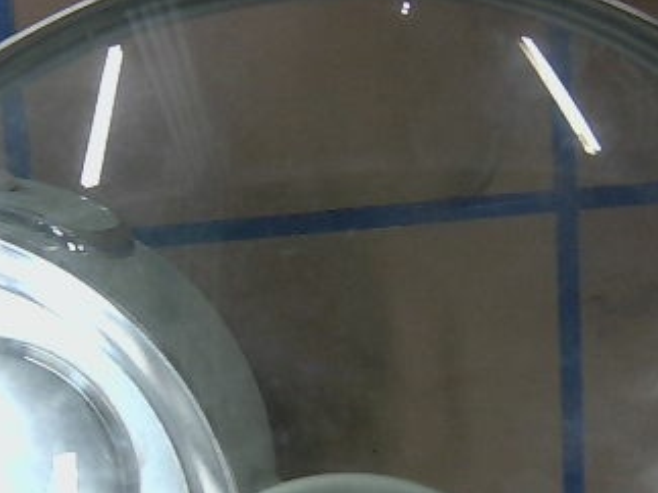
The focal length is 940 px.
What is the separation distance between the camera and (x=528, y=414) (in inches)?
16.97

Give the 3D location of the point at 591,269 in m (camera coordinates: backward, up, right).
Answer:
(-0.420, -0.011, 0.115)

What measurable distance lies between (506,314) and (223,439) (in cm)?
19.0

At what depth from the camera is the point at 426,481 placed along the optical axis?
16.96 inches

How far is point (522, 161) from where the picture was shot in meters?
0.41

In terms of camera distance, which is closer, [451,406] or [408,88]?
[408,88]

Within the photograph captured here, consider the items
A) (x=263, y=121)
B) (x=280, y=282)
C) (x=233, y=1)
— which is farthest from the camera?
(x=280, y=282)

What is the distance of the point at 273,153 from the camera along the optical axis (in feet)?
1.30

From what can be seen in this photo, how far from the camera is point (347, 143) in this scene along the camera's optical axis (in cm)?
40.4

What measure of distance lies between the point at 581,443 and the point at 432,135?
0.515ft

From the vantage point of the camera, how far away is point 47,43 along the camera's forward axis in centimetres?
17.7

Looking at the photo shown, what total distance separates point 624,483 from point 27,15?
34.1 cm

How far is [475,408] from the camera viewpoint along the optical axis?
43.0 cm

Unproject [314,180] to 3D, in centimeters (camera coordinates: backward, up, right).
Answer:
(-41.3, 2.9, -0.6)

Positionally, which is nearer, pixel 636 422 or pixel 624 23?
pixel 624 23

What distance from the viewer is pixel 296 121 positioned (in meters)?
0.39

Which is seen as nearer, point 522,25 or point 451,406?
point 522,25

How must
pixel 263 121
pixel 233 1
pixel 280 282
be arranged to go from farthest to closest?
pixel 280 282
pixel 263 121
pixel 233 1

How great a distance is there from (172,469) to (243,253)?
162 millimetres

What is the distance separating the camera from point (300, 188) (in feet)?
1.35

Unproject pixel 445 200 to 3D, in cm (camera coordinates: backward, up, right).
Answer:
(-42.0, 2.0, 5.1)

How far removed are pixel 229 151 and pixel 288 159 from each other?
3.2 centimetres

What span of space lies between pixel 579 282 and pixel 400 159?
0.10 m
